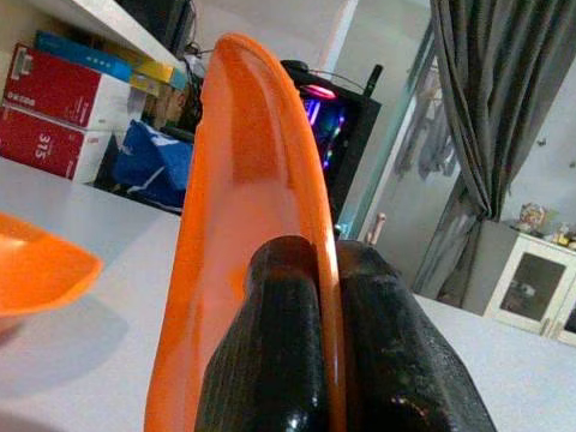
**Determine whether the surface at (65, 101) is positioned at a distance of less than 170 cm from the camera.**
Yes

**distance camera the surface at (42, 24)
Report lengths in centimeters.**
Close to 90.8 cm.

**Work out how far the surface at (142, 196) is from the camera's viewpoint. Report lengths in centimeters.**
The surface at (142, 196) sits about 97.6 cm away.

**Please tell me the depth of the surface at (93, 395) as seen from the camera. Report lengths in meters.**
It's roughly 0.296 m from the lens.

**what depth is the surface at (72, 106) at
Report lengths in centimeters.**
It's about 86.3 cm away.

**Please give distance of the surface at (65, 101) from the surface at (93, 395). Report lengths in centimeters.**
Around 70.7 cm, point to point.

